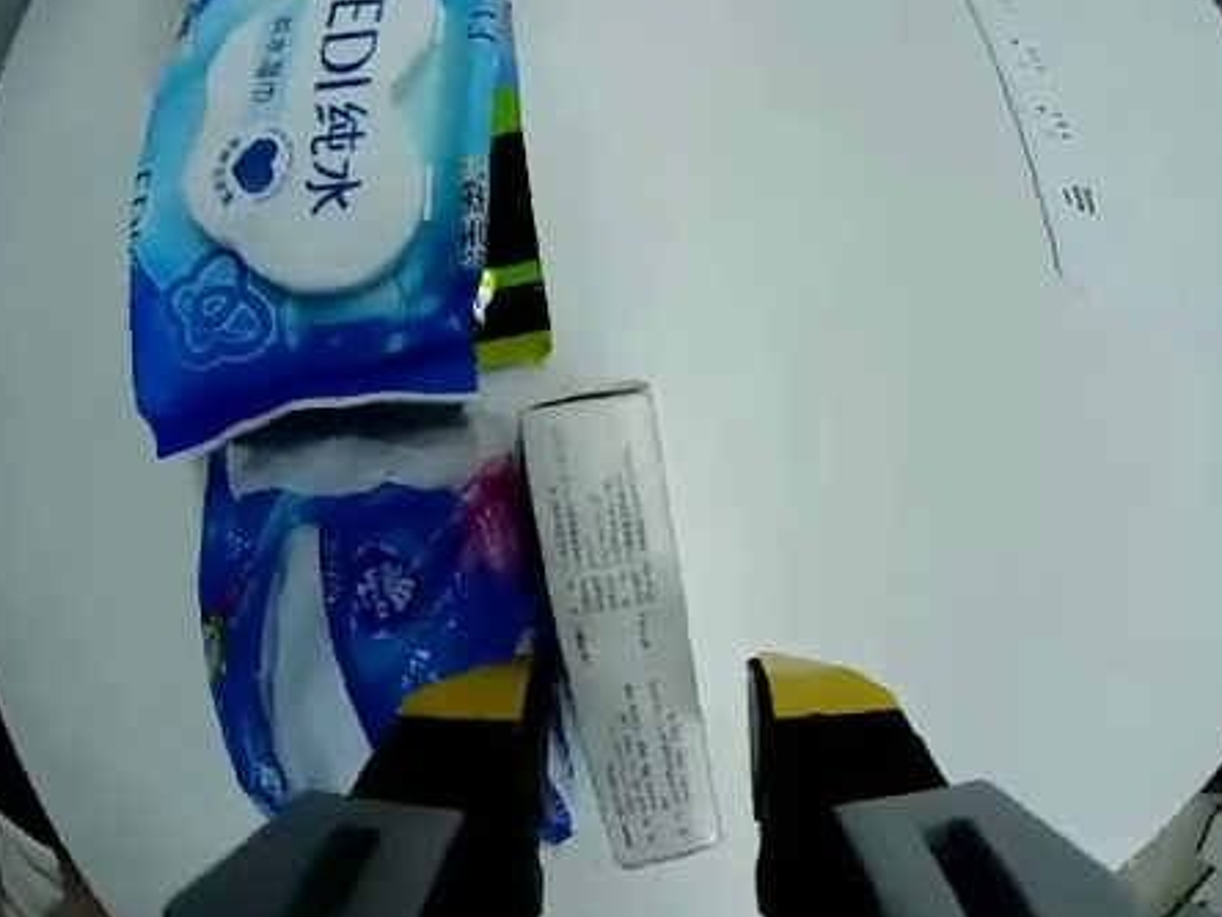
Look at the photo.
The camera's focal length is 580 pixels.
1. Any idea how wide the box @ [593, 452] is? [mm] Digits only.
27
